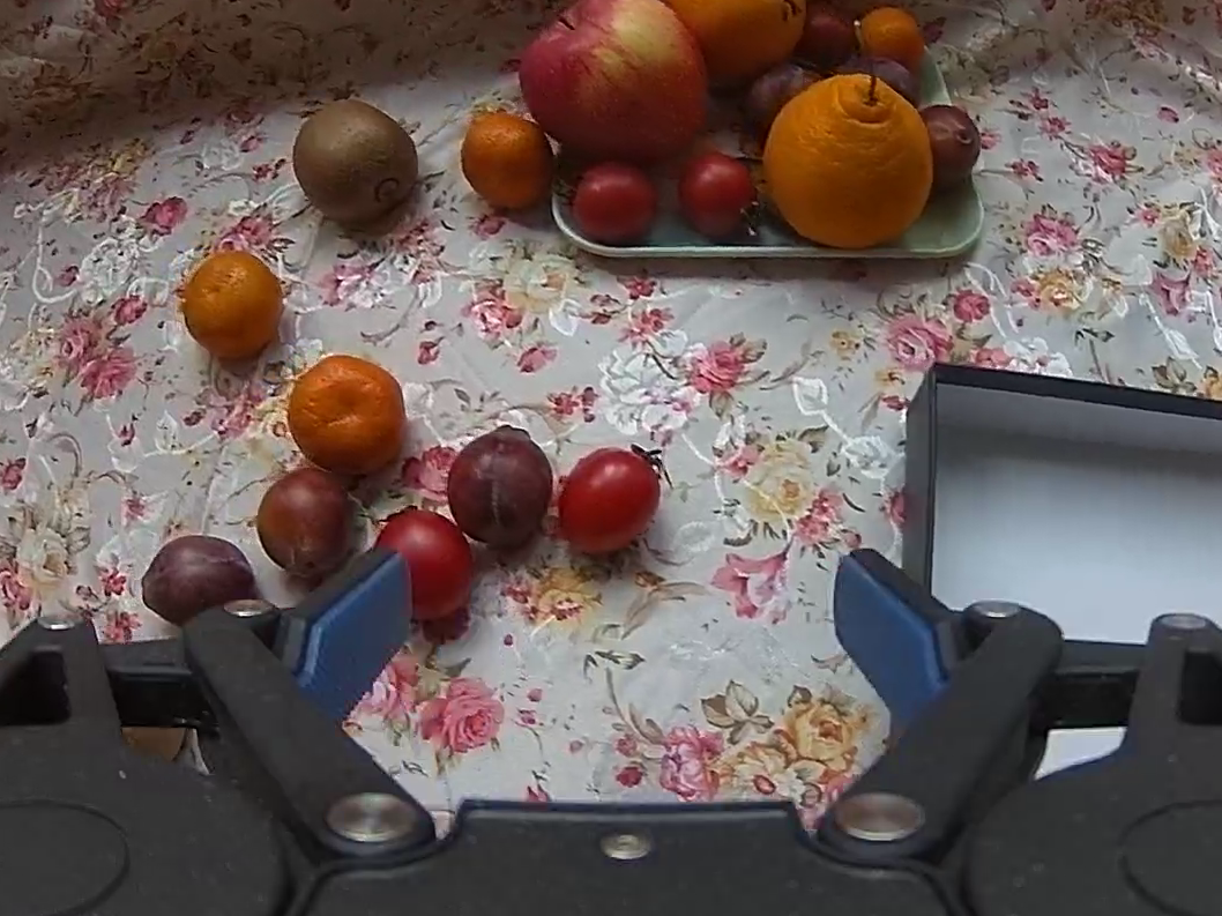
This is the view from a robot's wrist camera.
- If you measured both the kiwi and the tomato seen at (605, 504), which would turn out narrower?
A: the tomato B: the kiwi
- A
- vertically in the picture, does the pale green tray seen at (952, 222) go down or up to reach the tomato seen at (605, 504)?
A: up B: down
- B
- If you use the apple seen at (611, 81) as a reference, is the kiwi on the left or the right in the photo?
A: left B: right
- A
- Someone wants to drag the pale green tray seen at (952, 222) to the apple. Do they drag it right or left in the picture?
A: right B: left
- B
